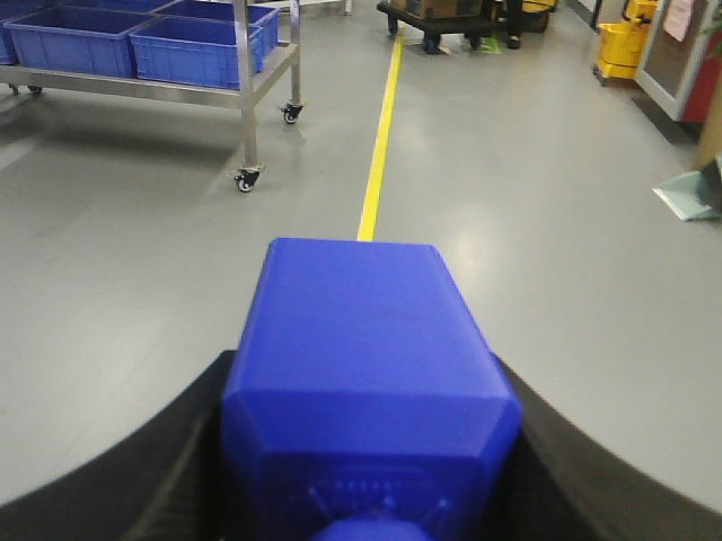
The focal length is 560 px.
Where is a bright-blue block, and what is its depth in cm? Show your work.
Pixel: (369, 402)
Endpoints: (226, 389), (510, 389)
Apparent size = 510 - 226 = 284 px
Actual size ≈ 4.5 cm
Distance = focal length * actual size / apparent size = 560 * 4.5 / 284 = 8.9 cm
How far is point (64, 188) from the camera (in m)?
2.168
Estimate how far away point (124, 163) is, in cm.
236.8
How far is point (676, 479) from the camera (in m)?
1.272
